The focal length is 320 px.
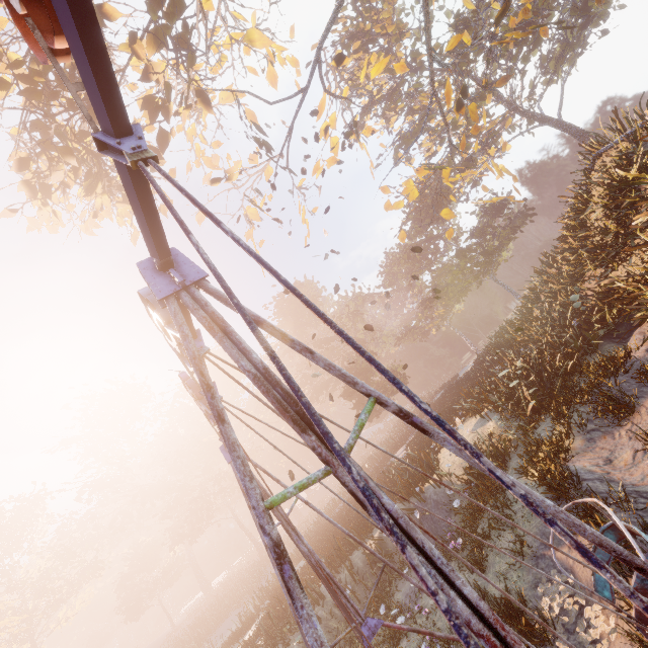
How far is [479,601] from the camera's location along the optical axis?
171 cm

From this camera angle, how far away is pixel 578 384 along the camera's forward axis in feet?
35.2

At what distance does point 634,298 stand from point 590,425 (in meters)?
4.82

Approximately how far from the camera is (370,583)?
37.9ft

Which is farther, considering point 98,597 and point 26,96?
point 98,597

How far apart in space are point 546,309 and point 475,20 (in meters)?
24.1

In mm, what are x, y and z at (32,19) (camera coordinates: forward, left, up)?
(1628, 1463, 1529)

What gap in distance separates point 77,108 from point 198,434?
53.0 metres

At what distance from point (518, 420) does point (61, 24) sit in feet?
45.7

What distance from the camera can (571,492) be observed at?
648cm

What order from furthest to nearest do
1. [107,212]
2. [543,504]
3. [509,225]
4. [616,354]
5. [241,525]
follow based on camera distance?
[241,525] → [509,225] → [107,212] → [616,354] → [543,504]

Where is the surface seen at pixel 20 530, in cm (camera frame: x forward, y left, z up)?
(4362, 4083, -2774)

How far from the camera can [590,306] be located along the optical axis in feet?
39.7

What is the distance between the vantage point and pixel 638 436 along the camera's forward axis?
7340mm

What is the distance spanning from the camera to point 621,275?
35.3 ft

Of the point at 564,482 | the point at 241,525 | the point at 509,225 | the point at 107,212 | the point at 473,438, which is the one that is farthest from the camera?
the point at 241,525

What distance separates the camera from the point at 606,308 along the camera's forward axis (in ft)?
37.0

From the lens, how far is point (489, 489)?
31.4ft

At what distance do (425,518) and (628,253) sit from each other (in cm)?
1167

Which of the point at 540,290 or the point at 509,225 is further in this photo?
the point at 509,225

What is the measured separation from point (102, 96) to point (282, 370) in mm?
1603

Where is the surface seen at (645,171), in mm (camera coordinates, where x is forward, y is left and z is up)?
(9898, -9821, 4655)

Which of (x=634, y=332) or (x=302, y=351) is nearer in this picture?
(x=302, y=351)
